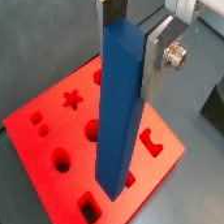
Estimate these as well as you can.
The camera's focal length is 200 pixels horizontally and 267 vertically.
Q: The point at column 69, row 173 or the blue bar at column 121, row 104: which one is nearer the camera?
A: The blue bar at column 121, row 104.
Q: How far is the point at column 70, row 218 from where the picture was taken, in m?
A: ~0.297 m.
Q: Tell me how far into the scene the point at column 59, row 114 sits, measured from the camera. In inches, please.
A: ~14.6 in.
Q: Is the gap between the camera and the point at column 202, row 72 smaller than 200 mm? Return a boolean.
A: False
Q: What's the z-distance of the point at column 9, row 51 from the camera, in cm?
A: ~39.0 cm.
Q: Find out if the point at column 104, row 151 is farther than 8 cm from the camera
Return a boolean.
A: True
